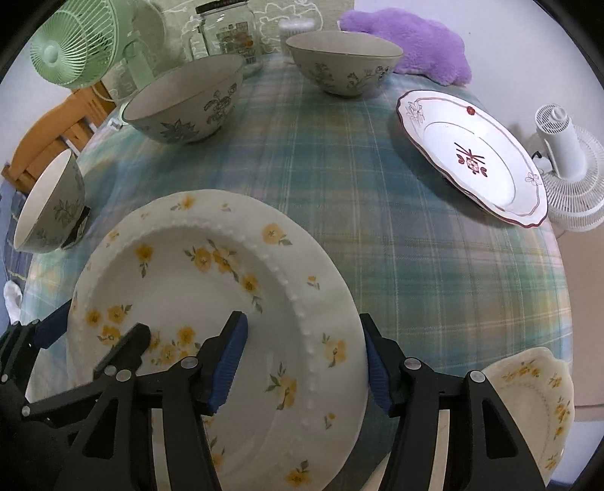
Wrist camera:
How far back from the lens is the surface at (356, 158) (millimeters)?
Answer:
Somewhere near 174 millimeters.
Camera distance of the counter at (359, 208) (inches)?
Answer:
Roughly 6.1 inches.
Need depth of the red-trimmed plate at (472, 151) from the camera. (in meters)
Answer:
Its depth is about 0.171 meters.
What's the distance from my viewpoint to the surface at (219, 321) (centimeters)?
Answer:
It's 12.4 centimeters away.
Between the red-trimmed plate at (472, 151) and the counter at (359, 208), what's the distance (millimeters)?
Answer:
About 156 millimeters.
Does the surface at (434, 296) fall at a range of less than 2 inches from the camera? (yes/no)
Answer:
no
